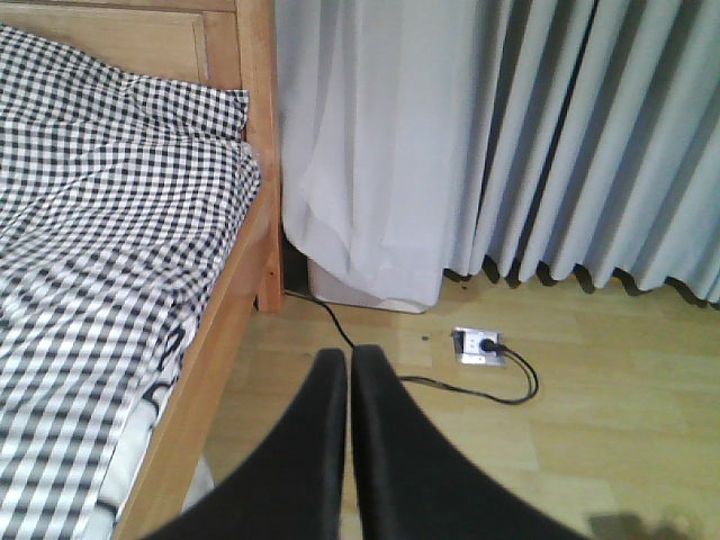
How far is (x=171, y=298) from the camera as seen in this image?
697mm

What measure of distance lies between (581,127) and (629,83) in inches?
5.29

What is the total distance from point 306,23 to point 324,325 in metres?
0.74

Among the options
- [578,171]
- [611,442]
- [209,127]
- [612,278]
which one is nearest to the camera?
[209,127]

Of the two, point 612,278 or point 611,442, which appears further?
point 612,278

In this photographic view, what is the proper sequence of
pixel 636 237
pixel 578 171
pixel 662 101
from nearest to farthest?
pixel 662 101 → pixel 578 171 → pixel 636 237

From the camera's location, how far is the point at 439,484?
0.07m

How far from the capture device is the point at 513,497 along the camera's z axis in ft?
0.22

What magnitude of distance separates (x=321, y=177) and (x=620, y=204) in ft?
2.60

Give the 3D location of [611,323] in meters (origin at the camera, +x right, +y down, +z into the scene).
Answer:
(0.714, 0.210, 1.526)

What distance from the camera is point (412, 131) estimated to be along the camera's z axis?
125.7 centimetres

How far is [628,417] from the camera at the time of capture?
1.27 metres

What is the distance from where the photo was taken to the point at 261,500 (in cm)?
6.6

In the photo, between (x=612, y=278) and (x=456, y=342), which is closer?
(x=456, y=342)

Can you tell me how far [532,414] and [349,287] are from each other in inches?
21.10

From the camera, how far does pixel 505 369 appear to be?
53.97 inches

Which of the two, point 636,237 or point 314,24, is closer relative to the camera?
point 314,24

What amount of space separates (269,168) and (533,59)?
2.106 ft

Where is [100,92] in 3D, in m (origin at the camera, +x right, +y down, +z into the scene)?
(-0.472, -0.293, 1.070)

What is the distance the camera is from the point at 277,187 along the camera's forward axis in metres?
1.29

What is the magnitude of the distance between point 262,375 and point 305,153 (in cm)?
53.1

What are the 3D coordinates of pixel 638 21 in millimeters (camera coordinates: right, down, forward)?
(625, -483, 1211)

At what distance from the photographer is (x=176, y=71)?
1146 millimetres
